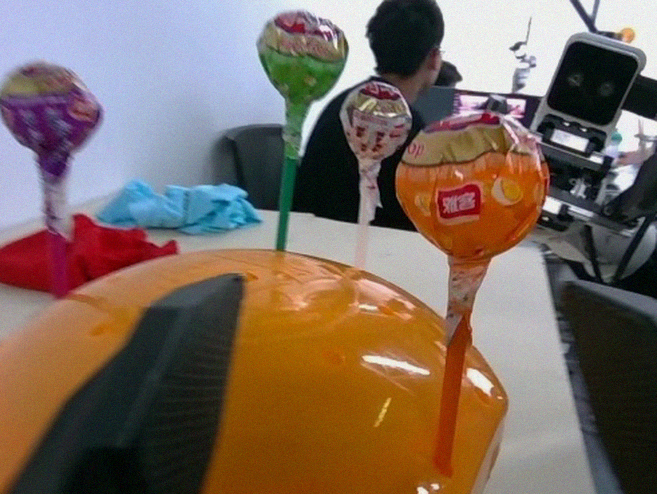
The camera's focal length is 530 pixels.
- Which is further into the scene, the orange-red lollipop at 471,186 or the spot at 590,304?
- The orange-red lollipop at 471,186.
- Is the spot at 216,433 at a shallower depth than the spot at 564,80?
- Yes.
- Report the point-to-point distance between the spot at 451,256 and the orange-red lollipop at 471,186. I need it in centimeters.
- 1.9 cm.
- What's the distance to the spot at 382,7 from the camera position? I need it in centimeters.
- 112.5 cm.
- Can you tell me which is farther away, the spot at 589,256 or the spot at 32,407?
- The spot at 589,256.
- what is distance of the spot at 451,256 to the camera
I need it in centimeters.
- 12.7 cm.
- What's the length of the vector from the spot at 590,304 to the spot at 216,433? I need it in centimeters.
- 6.9 cm.
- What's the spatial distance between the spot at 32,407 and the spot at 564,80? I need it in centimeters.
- 32.2 cm.
